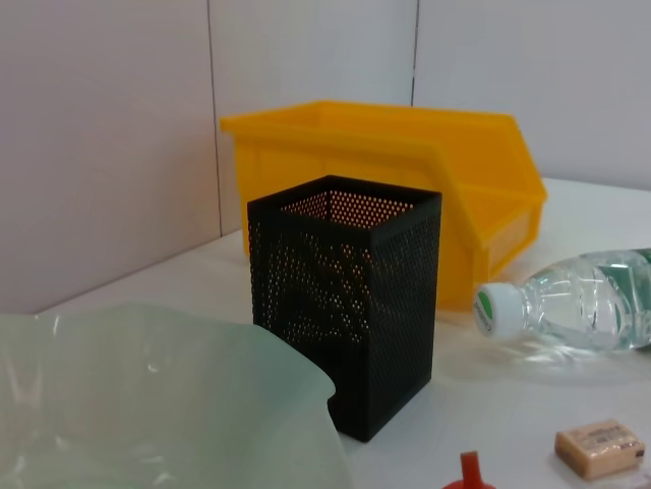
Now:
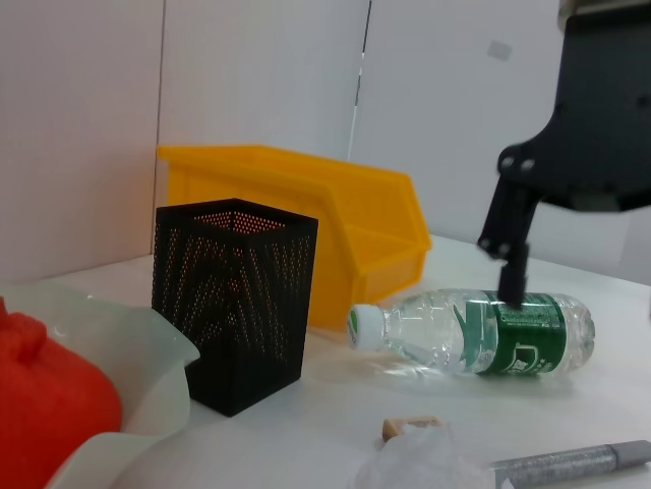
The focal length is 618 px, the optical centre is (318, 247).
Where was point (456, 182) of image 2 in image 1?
[540, 113]
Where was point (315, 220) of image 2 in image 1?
[439, 194]
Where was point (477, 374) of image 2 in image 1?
[636, 350]
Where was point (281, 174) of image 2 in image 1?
[372, 137]
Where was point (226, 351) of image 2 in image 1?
[354, 369]
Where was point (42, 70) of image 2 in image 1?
[82, 49]
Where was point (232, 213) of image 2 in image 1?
[328, 193]
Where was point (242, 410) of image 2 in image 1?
[378, 430]
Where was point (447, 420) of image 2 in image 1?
[622, 417]
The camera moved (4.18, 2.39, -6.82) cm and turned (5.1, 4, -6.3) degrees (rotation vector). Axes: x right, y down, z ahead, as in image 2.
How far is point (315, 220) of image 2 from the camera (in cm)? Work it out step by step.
Match in image 1: (439, 194)
Lens distortion: small
Without the rotation = (439, 194) rotated by (-5.1, -4, 6.3) degrees = (397, 260)
Disparity in x = 397 − 315 = 82 px
Pixels from centre = 397 − 318 = 79 px
Depth = (focal length × move right − pixels from centre × move ahead) / disparity = (618 × 4.18 − 79 × (-6.82)) / 82 = (2583.24 − (-538.78)) / 82 = 3122.02 / 82 = 38.1 cm
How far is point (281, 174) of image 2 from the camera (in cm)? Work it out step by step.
Match in image 1: (372, 137)
Lens distortion: small
Without the rotation = (372, 137) rotated by (-5.1, -4, 6.3) degrees = (337, 197)
Disparity in x = 337 − 281 = 56 px
Pixels from centre = 337 − 318 = 19 px
Depth = (focal length × move right − pixels from centre × move ahead) / disparity = (618 × 4.18 − 19 × (-6.82)) / 56 = (2583.24 − (-129.58)) / 56 = 2712.82 / 56 = 48.4 cm
